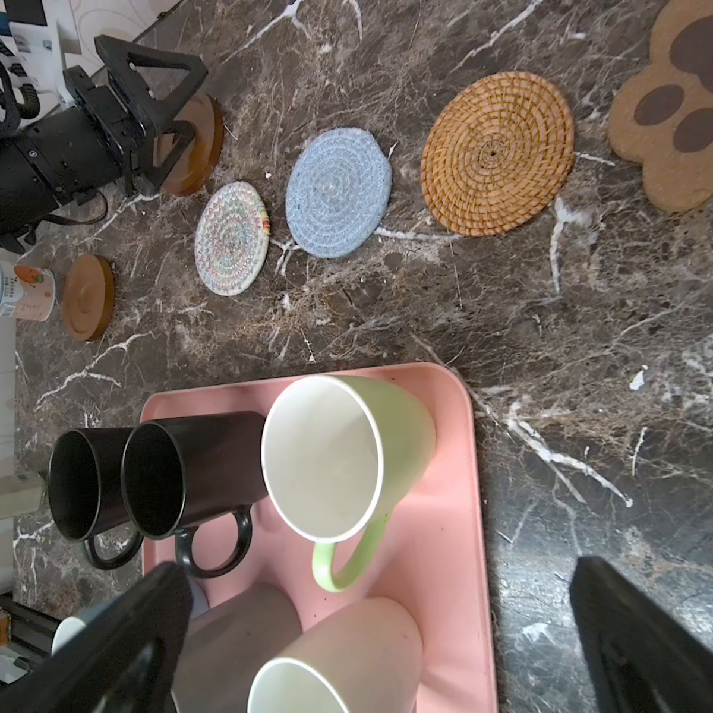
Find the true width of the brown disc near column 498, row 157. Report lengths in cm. 10.5 centimetres.
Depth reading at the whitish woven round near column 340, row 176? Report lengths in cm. 34.0 centimetres.
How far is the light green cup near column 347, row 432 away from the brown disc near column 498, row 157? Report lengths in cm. 20.6 centimetres.
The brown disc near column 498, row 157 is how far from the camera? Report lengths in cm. 27.7 centimetres.
